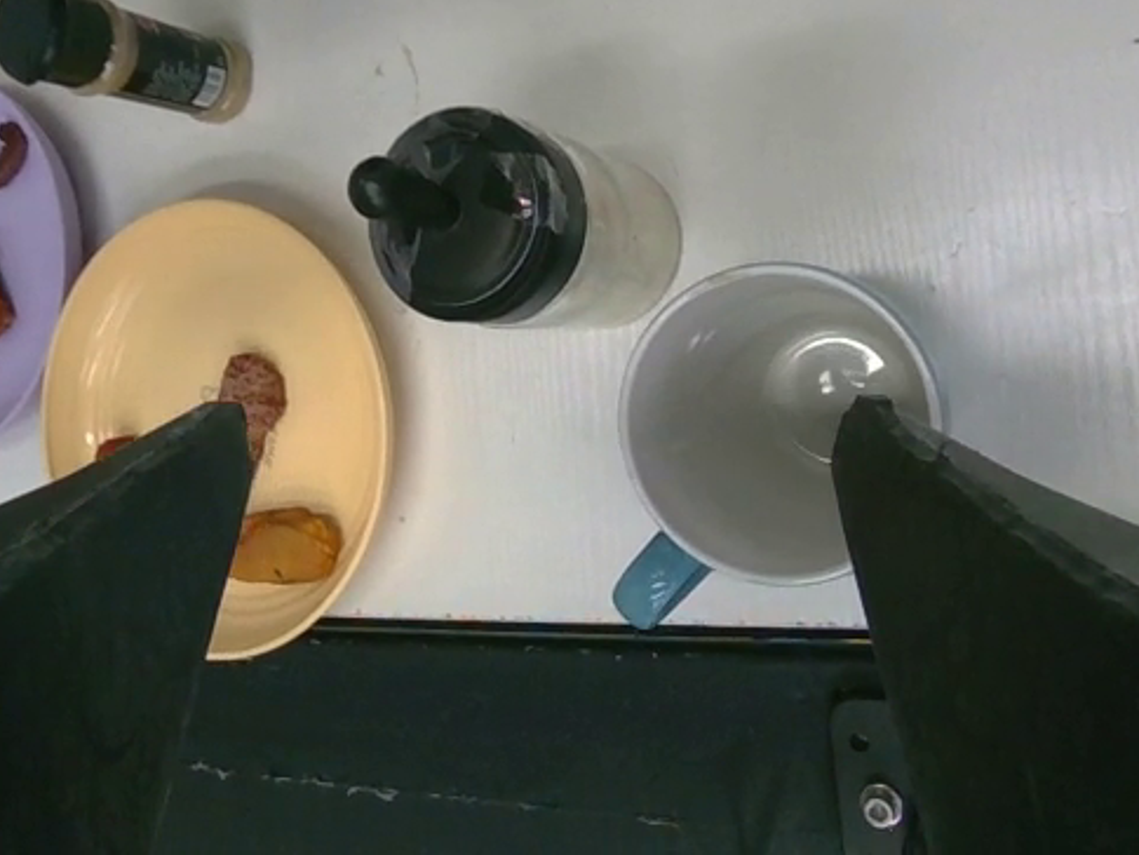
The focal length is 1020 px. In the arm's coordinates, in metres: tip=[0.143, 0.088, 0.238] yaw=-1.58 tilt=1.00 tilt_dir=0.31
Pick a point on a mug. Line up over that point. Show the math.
Mug: pixel (771, 344)
Where the gripper would land: (831, 380)
Gap right in the image ~ -0.016 m
Gap up in the image ~ 0.013 m
Image right, in the arm's axes = (cos(yaw), sin(yaw)) = (cos(-1.58), sin(-1.58)) = (-0.009, -1.000)
Image up, in the arm's axes = (-sin(yaw), cos(yaw)) = (1.000, -0.009)
Move = gap right * image right + gap up * image up = -0.016 * (-0.009, -1.000) + 0.013 * (1.000, -0.009) = (0.013, 0.016) m
Target = tip + move = (0.143, 0.088) + (0.013, 0.016) = (0.156, 0.104) m
Length of the move = sqrt(0.013**2 + 0.016**2) = 0.021 m
Lined up already (within 0.02 m)? 0.021 >= 0.02, so no
